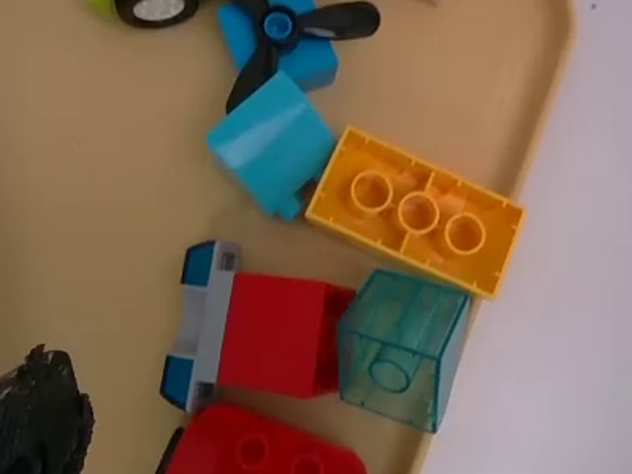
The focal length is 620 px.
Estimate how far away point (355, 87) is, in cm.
22.6
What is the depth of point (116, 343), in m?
0.195
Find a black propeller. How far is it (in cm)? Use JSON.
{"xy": [281, 29], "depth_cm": 20.1}
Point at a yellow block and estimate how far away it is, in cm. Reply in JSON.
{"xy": [414, 211], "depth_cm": 19.9}
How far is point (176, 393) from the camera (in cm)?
18.1
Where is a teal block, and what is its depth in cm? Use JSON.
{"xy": [403, 328], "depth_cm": 18.1}
